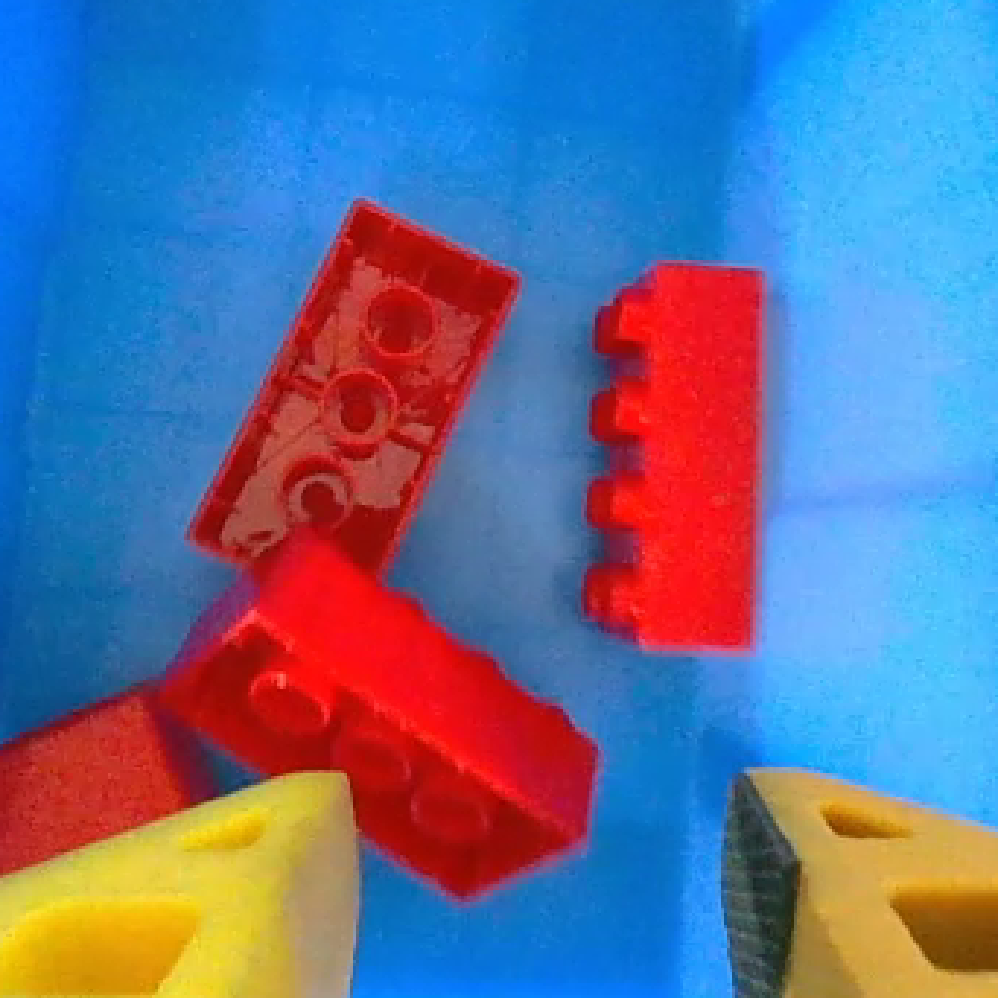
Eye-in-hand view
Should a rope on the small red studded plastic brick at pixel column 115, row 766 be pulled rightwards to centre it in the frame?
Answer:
Yes.
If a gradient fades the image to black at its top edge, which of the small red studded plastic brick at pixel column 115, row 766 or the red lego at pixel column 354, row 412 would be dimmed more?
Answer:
The red lego.
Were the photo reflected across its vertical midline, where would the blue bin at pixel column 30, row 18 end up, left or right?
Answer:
Right.
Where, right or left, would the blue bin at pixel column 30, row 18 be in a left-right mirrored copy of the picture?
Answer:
Right.
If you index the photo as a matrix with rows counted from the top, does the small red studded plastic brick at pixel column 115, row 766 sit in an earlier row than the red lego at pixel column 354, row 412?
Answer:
No.
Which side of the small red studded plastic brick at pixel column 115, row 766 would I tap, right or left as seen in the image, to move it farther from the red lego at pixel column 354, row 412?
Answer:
Right.
